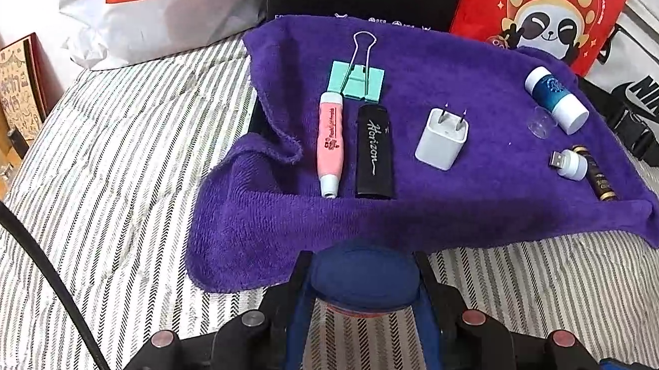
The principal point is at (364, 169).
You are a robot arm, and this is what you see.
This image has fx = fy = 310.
**Could you estimate the x, y, z coordinates of the white charger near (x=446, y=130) relative to the camera? I'd like them in cm, and the axes are x right, y down, z forward.**
(5.3, -3.2, 18.8)

**What is the position of the brown tube in cm, measured from the camera along the axes x right, y down, z forward?**
(21.6, 0.1, 22.0)

